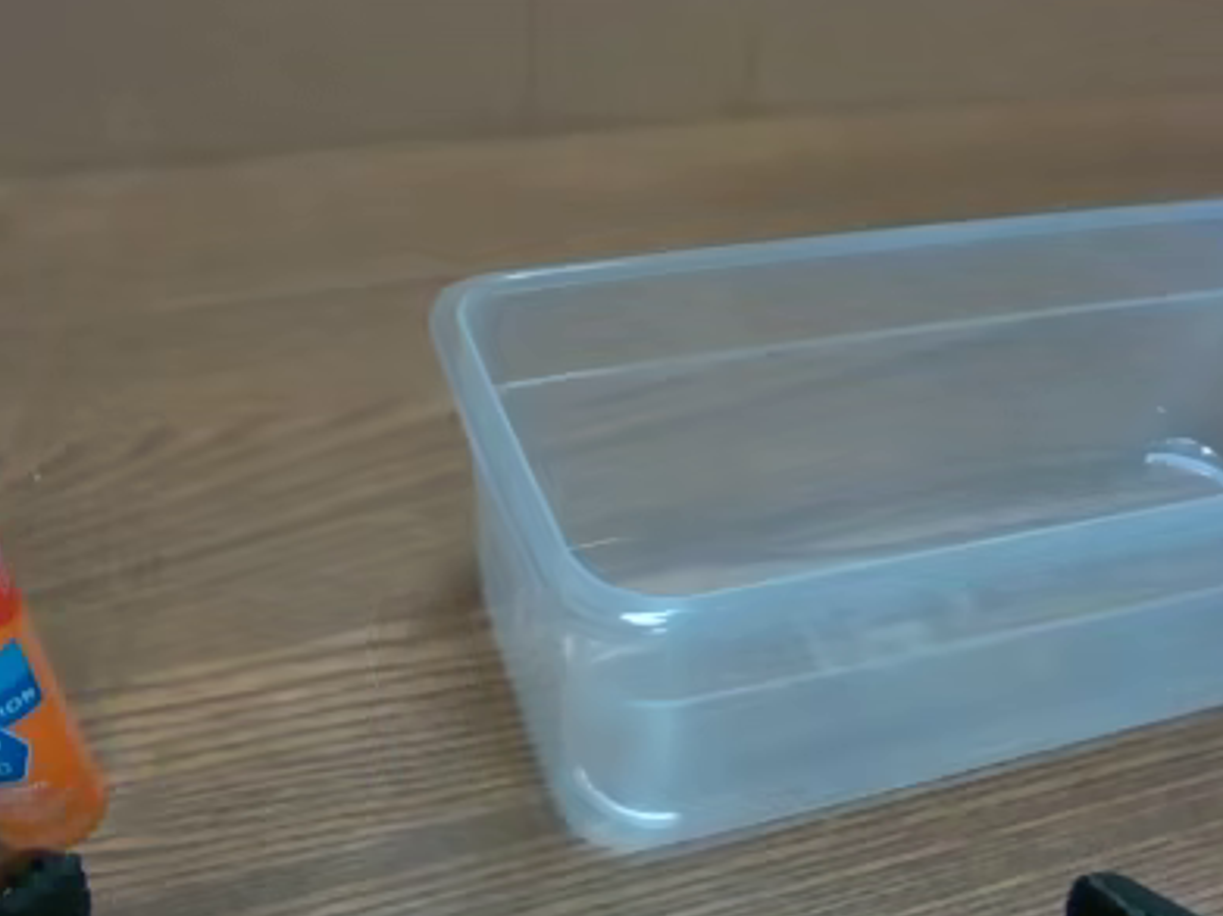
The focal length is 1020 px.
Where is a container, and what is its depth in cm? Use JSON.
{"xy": [964, 492], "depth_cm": 37.3}
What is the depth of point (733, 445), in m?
0.332
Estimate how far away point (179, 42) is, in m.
0.518
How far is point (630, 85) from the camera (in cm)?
61.0
